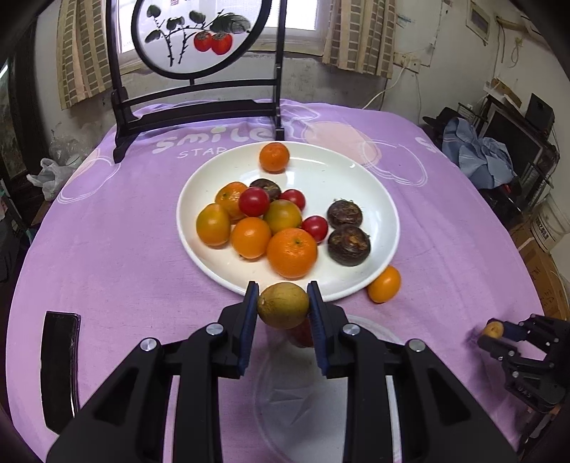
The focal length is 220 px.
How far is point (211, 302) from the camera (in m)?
0.19
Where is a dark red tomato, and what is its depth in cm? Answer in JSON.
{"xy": [254, 199], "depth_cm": 20.3}
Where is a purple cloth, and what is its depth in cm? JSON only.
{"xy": [107, 258], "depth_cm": 20.3}
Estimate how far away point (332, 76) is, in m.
0.85
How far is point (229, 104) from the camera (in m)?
0.38
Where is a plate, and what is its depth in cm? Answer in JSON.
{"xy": [325, 176], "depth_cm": 31.4}
